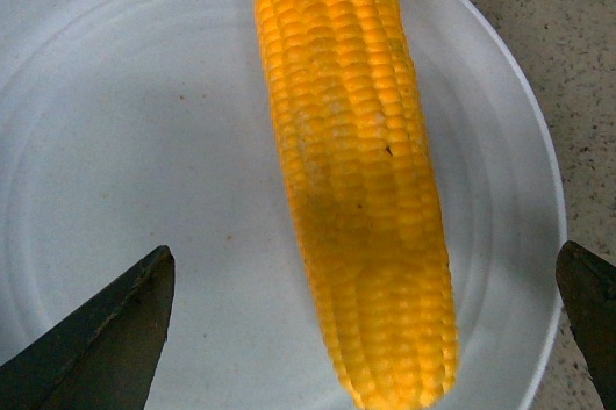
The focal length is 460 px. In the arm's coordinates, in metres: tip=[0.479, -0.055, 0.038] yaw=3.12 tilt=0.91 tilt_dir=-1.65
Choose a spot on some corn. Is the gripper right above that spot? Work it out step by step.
Corn: pixel (346, 117)
Where the gripper would land: (345, 273)
Error right in the image ≈ -0.001 m
Error up in the image ≈ 0.042 m
Image right, in the arm's axes = (cos(yaw), sin(yaw)) = (cos(3.12), sin(3.12)) = (-1.000, 0.022)
Image up, in the arm's axes = (-sin(yaw), cos(yaw)) = (-0.022, -1.000)
Move = error right * image right + error up * image up = -0.001 * (-1.000, 0.022) + 0.042 * (-0.022, -1.000) = (0.000, -0.042) m
Target = tip + move = (0.479, -0.055) + (0.000, -0.042) = (0.479, -0.097) m
Length of the move = sqrt(0.000^2 + (-0.042)^2) = 0.042 m
Lined up (within 0.02 m)? 0.042 >= 0.02, so no
